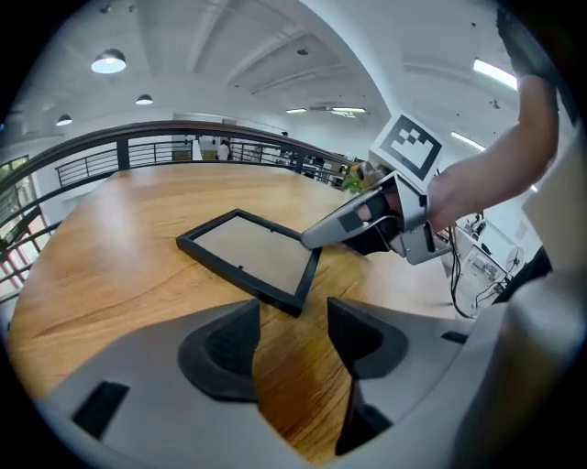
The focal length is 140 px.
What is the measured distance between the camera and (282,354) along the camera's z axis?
0.254 feet

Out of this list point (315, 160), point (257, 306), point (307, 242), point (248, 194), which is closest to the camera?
point (257, 306)

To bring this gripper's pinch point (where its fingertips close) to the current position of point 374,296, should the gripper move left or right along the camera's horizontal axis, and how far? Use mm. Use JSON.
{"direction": "right", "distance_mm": 86}

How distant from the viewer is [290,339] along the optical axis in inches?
3.46

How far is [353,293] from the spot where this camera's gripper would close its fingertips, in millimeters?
66

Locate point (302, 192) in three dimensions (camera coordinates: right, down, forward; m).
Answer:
(0.028, -0.136, 0.461)

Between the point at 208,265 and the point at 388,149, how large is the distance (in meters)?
0.202

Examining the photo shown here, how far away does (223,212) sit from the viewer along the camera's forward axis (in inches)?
8.87

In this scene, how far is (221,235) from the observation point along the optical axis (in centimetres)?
16.3

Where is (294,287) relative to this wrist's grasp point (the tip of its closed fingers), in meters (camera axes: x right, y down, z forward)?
(-0.007, -0.002, 0.014)

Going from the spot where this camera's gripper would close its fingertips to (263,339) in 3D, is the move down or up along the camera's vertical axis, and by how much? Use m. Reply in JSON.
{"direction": "down", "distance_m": 0.024}

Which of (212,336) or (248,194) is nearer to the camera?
(212,336)

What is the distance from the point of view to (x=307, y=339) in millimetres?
90

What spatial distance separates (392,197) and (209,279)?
192 mm

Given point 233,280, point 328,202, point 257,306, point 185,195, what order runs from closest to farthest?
point 257,306, point 233,280, point 185,195, point 328,202

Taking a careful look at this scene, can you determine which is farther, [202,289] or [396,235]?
[396,235]

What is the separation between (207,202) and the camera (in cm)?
24.6

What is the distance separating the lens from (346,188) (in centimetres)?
34.4

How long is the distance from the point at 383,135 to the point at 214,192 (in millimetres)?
338

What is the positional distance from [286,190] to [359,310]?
42.7 centimetres

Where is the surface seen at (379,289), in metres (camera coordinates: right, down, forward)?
(0.107, 0.072, 0.150)

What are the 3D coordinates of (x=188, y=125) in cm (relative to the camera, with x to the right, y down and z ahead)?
(-56.0, -57.3, 51.3)

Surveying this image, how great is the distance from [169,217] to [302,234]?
0.211 metres

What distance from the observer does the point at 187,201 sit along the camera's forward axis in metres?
0.234

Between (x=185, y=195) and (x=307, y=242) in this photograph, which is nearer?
(x=307, y=242)

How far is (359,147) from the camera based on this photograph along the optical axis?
4.258 m

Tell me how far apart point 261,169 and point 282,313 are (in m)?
0.778
